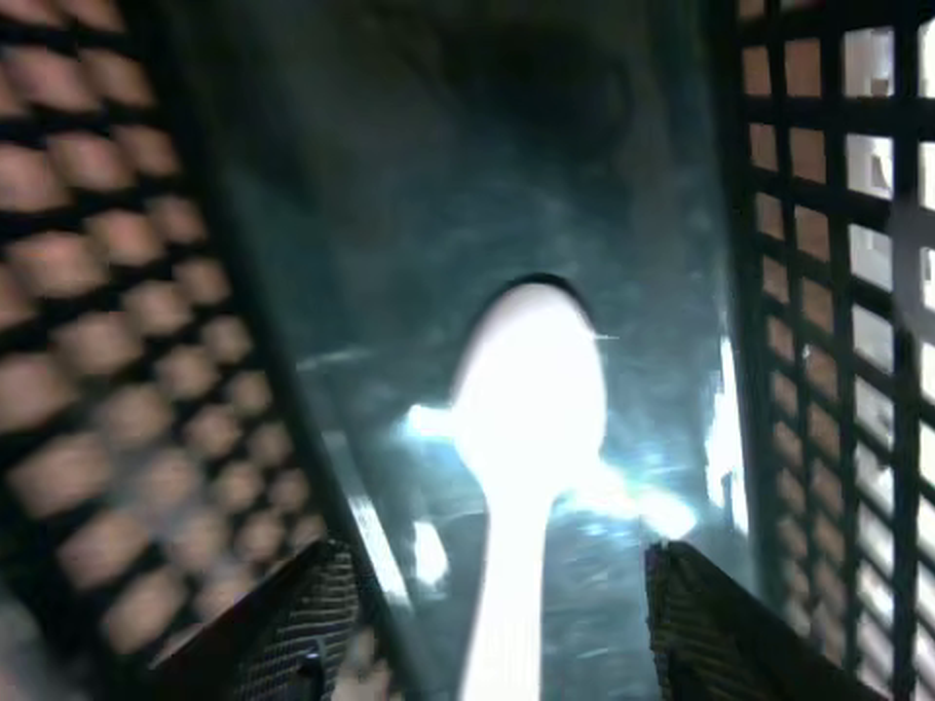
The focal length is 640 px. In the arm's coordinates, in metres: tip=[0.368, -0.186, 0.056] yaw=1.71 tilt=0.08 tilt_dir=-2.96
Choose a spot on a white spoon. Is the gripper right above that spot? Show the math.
White spoon: at (528, 392)
Going straight down, the gripper lands at: (485, 402)
Error right in the image ≈ 0.010 m
Error up in the image ≈ 0.002 m
Image right, in the arm's axes = (cos(yaw), sin(yaw)) = (cos(1.71), sin(1.71)) = (-0.139, 0.990)
Image up, in the arm's axes = (-sin(yaw), cos(yaw)) = (-0.990, -0.139)
Move = error right × image right + error up × image up = 0.010 × (-0.139, 0.990) + 0.002 × (-0.990, -0.139) = (-0.003, 0.010) m
Target = tip + move = (0.368, -0.186) + (-0.003, 0.010) = (0.365, -0.176) m
Length of the move = √((-0.003)² + 0.010²) = 0.010 m
Lined up (within 0.02 m)? 0.010 < 0.02, so yes
